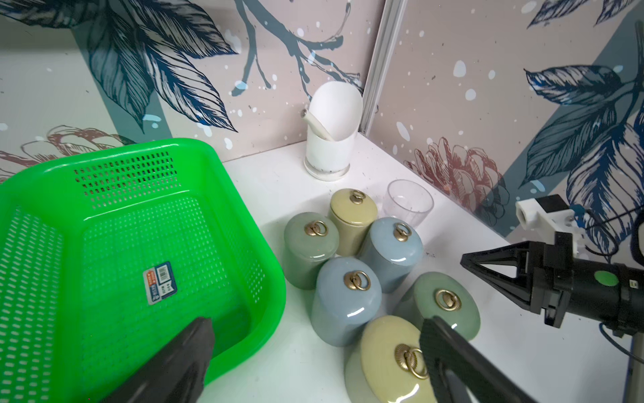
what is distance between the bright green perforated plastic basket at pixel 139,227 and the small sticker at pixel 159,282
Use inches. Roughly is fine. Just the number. 5
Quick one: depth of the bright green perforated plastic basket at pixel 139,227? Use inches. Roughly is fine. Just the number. 15
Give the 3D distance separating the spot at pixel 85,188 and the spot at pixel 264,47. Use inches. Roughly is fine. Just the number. 17
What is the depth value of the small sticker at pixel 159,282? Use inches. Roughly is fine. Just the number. 13
